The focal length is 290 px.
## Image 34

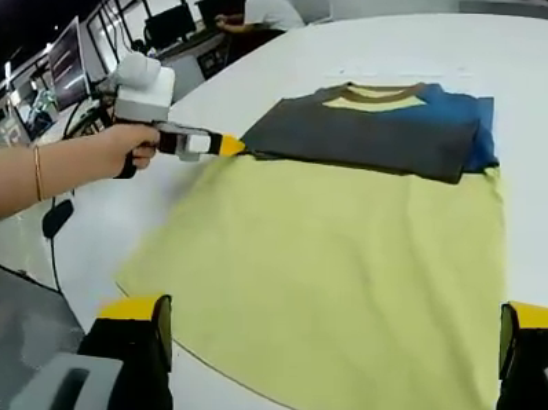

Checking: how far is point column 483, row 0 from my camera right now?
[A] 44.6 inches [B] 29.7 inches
A
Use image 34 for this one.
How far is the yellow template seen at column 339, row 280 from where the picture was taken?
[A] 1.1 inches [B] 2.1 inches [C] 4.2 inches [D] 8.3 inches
D
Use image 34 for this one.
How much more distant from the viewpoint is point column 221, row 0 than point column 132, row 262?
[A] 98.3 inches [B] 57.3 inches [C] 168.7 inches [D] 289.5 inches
A
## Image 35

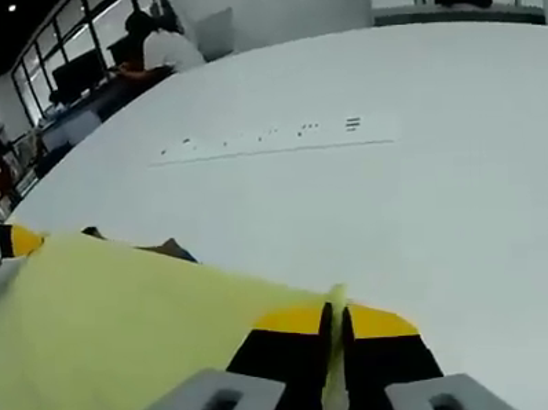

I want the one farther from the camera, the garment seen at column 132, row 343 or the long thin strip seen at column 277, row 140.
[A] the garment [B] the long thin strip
B
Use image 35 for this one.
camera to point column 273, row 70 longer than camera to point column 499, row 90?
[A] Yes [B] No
A
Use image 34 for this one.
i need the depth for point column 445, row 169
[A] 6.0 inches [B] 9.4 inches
B
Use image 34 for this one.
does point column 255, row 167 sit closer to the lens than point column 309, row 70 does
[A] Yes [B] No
A
